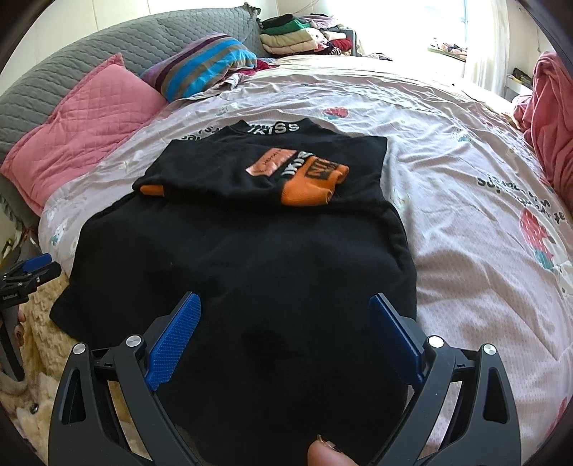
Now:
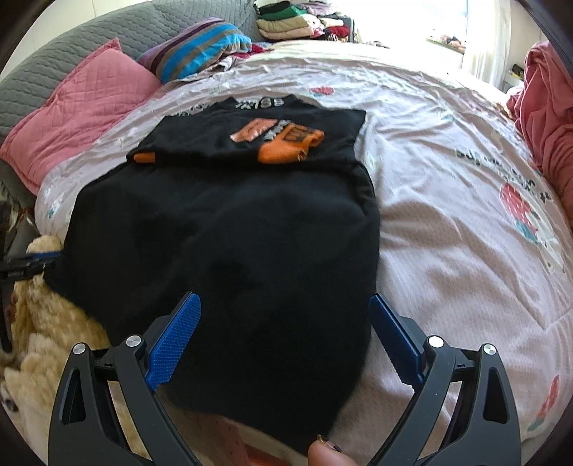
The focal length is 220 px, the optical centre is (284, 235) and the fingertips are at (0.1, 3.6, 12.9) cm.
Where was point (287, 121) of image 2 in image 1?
[307, 153]
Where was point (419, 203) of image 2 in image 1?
[451, 250]
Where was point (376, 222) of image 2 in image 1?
[412, 278]
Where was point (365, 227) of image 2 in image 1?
[402, 285]
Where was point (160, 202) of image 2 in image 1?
[173, 249]
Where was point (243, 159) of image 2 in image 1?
[264, 200]
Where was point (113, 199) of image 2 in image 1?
[120, 239]
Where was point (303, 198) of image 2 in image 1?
[335, 251]
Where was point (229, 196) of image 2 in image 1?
[250, 245]
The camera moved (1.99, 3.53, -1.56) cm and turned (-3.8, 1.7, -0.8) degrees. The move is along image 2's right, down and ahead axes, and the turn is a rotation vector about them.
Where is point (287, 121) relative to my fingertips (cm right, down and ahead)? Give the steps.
In image 1: (307, 153)
Lens distortion: too large to triangulate
Depth ≈ 28.9 cm
Right of the camera ≈ 0.3 cm
Down from the camera ≈ -16.5 cm
Offset = (right, down, depth) - fingertips = (0.3, -16.5, 28.9) - (0.1, 3.6, 12.9) = (0.2, -20.1, 16.0) cm
Between the fingers? no
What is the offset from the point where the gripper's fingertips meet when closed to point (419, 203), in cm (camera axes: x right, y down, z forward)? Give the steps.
In image 1: (451, 250)
Lens distortion: too large to triangulate
Depth ≈ 17.3 cm
Right of the camera ≈ 12.3 cm
Down from the camera ≈ -3.0 cm
Offset = (right, down, depth) - fingertips = (12.3, -3.0, 17.3) - (0.1, 3.6, 12.9) = (12.2, -6.6, 4.4) cm
Between the fingers? no
